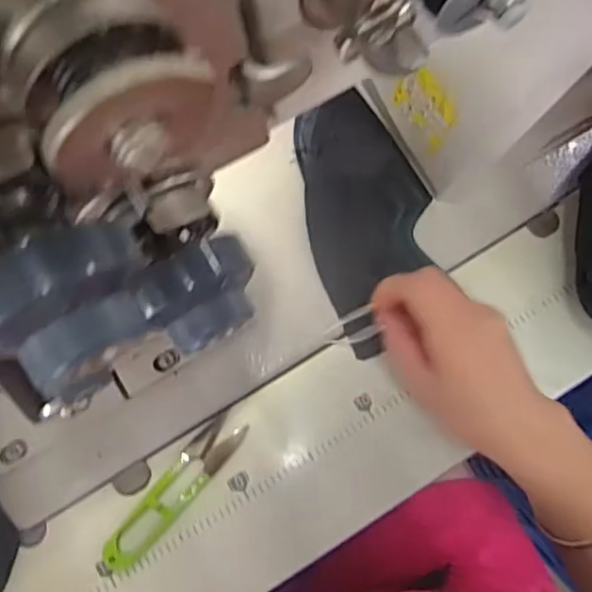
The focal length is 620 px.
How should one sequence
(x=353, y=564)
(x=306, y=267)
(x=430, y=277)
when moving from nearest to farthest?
(x=430, y=277), (x=306, y=267), (x=353, y=564)

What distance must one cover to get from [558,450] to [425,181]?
0.20m

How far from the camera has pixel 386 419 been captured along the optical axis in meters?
0.43

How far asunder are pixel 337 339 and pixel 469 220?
0.14 metres

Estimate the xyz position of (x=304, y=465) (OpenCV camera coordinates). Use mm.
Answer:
(5, 114, 421)

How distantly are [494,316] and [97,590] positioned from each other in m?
0.30

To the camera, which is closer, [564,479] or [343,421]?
[564,479]

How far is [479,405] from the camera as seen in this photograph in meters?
0.35

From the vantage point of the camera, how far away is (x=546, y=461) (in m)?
0.36

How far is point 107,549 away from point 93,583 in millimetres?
24

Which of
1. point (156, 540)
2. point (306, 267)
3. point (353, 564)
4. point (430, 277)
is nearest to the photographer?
point (430, 277)

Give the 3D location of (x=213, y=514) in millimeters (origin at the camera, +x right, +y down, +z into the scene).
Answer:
(-54, 144, 412)

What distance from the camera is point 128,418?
0.42 m

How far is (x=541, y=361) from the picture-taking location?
43.9 cm

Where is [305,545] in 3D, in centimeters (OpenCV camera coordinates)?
(0.7, 16.5, 41.2)

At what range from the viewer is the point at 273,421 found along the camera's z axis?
0.43 m

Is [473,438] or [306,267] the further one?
[306,267]

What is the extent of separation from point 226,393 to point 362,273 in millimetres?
126

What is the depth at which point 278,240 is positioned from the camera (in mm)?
446

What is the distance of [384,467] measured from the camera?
41.8 cm

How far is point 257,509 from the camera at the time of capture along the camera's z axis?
16.35 inches

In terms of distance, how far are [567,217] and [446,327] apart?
0.614ft

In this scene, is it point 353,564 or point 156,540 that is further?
point 353,564
